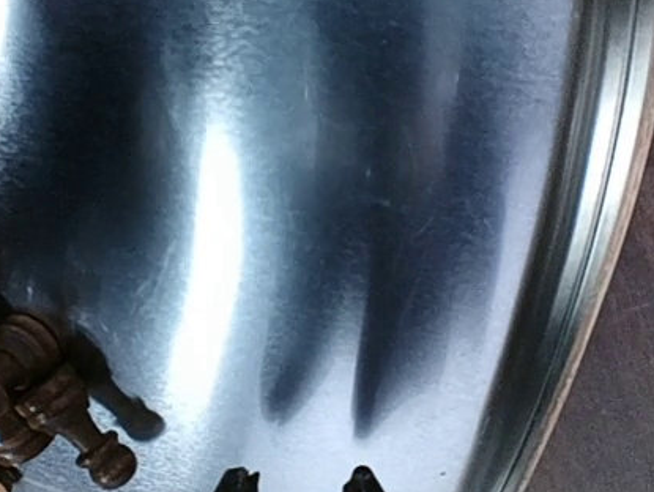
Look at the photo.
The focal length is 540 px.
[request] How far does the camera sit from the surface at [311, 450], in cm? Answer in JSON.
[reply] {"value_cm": 10.8}
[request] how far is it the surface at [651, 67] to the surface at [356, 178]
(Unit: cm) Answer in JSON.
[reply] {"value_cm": 5.1}
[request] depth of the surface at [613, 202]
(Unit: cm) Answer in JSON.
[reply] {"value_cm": 7.7}
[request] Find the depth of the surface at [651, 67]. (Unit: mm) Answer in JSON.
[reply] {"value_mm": 70}
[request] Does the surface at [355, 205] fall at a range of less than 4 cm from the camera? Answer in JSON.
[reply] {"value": false}
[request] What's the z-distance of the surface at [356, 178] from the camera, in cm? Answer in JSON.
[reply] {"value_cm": 8.2}
